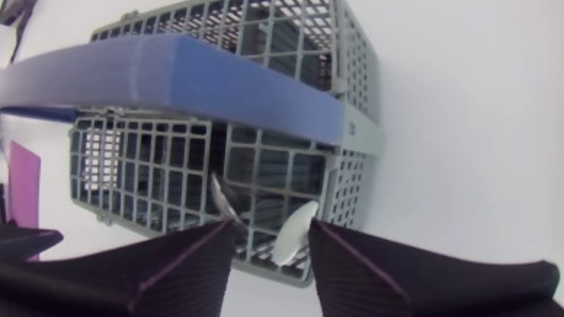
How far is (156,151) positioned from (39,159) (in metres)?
0.519

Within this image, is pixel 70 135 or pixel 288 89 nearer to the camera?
pixel 288 89

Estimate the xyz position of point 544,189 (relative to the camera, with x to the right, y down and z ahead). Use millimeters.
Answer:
(190, 26, 184)

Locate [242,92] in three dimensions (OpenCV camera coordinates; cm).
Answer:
(-1.0, -1.6, 8.1)

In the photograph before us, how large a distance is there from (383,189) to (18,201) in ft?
2.570

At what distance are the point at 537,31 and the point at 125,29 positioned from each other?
31.4cm

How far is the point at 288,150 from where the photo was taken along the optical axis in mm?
144

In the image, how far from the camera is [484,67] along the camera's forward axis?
20.7cm

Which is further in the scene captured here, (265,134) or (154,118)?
(154,118)

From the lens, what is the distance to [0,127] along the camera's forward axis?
705 mm

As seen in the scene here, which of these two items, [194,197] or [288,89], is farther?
[194,197]

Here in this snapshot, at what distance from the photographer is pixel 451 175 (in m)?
0.218

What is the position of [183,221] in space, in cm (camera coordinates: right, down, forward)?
(-5.4, 3.5, 17.6)

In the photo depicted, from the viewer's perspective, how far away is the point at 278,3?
160 mm

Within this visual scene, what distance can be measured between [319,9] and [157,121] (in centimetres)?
11.0

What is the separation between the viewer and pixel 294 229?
4.63 inches

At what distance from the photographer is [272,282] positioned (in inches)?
11.08

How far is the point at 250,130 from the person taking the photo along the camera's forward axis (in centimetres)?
15.7

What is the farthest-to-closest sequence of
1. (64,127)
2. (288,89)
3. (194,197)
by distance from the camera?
(64,127) → (194,197) → (288,89)

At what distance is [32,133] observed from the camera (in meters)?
0.553

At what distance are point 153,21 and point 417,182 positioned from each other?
221 mm

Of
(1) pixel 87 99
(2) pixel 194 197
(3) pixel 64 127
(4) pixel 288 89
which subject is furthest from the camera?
(3) pixel 64 127

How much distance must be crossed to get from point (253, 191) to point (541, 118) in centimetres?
21.0
